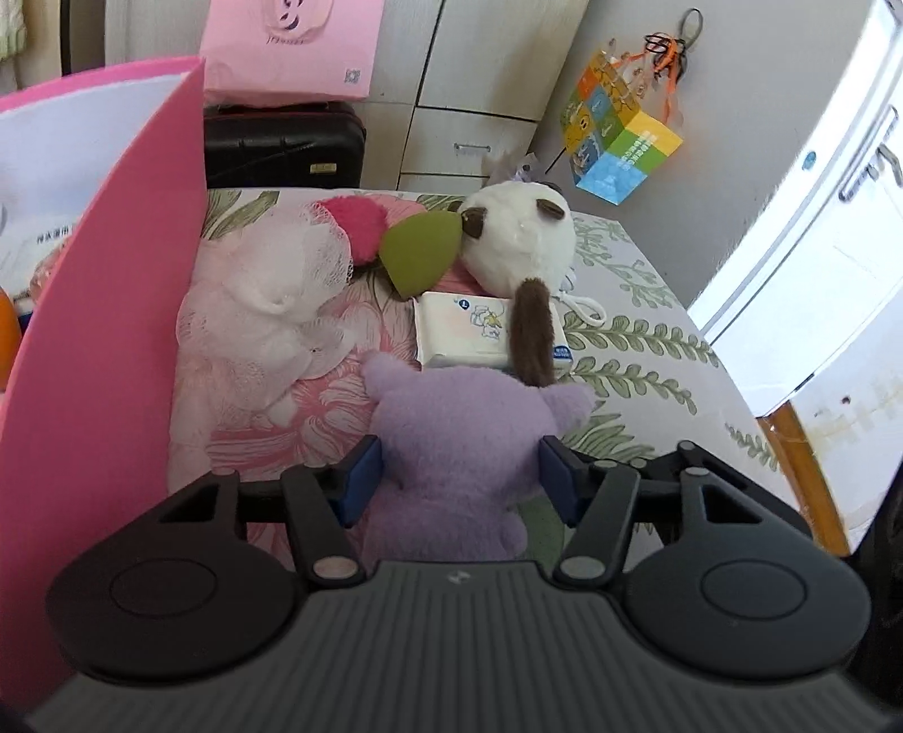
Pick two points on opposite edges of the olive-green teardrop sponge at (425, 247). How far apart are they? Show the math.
Actual span ≈ 3.7 cm
Edge pixels: (409, 217), (441, 277)
Span in pixels = √((441 - 409)² + (277 - 217)²) = 68 px
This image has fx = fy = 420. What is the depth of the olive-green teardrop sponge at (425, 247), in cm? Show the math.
Depth = focal length · actual span / span in pixels = 420 · 3.7 / 68 = 22.9 cm
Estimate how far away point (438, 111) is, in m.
0.88
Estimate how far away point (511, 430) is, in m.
0.14
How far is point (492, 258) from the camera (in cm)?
22.6
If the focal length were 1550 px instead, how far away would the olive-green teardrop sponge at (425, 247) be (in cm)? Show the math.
Depth = focal length · actual span / span in pixels = 1550 · 3.7 / 68 = 84.3 cm
